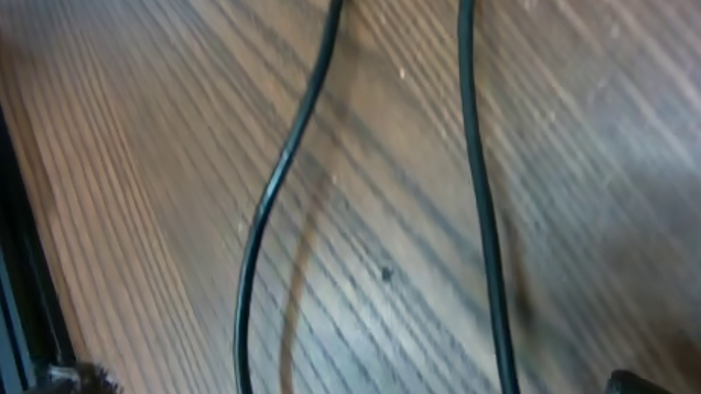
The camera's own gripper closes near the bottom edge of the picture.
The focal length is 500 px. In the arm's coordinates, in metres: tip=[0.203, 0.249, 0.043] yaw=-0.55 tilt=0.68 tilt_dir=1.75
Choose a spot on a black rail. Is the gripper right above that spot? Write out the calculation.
Black rail: at (6, 177)
Spot straight below the gripper: (453, 342)
Gap right in the image ≈ -0.256 m
Gap up in the image ≈ 0.062 m
Image right, in the arm's axes = (cos(yaw), sin(yaw)) = (cos(-0.55), sin(-0.55)) = (0.853, -0.523)
Image up, in the arm's axes = (-sin(yaw), cos(yaw)) = (0.523, 0.853)
Move = gap right × image right + gap up × image up = -0.256 × (0.853, -0.523) + 0.062 × (0.523, 0.853) = (-0.186, 0.187) m
New position = tip + move = (0.203, 0.249) + (-0.186, 0.187) = (0.017, 0.436) m
Distance to move = √((-0.186)² + 0.187²) = 0.264 m
Lined up (within 0.02 m)? 0.264 ≥ 0.02, so no
